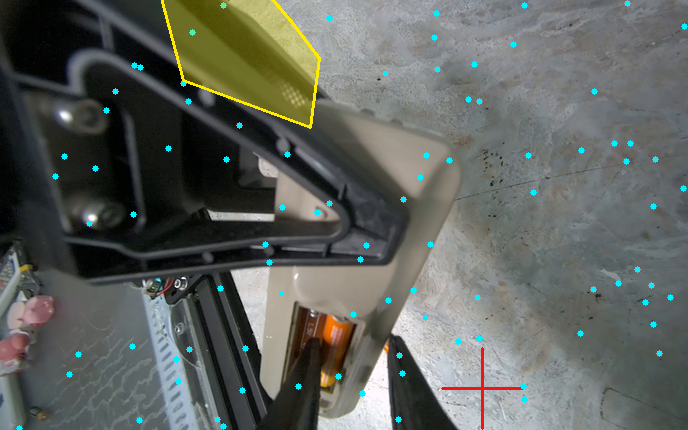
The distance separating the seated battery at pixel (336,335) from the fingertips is 1.4 cm.
